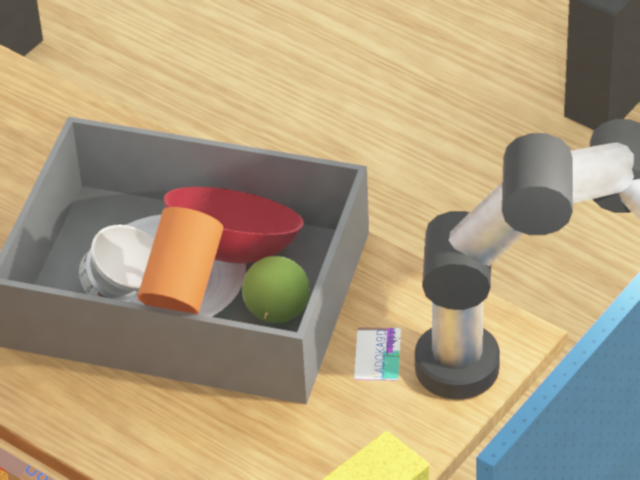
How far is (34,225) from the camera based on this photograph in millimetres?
3149

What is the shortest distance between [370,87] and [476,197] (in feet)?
1.10

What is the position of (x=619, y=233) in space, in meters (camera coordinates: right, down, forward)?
(0.502, -0.011, 4.189)

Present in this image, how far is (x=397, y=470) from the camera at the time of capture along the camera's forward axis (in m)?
2.91

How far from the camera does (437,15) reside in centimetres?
459.1

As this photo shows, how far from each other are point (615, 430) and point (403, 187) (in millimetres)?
1675

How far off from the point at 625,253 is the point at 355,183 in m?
1.13

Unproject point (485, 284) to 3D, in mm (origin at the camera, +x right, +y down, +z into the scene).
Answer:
(191, 51, 2890)

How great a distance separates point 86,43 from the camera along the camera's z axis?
4.57 m

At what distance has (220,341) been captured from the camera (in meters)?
2.99

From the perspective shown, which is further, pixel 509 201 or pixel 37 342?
pixel 37 342

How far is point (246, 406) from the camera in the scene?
303.8 cm

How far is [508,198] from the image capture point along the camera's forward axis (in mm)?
2786

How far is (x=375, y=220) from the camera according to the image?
13.884ft

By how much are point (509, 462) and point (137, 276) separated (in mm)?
821

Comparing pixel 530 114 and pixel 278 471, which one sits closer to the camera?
pixel 278 471

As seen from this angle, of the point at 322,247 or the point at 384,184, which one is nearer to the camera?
the point at 322,247
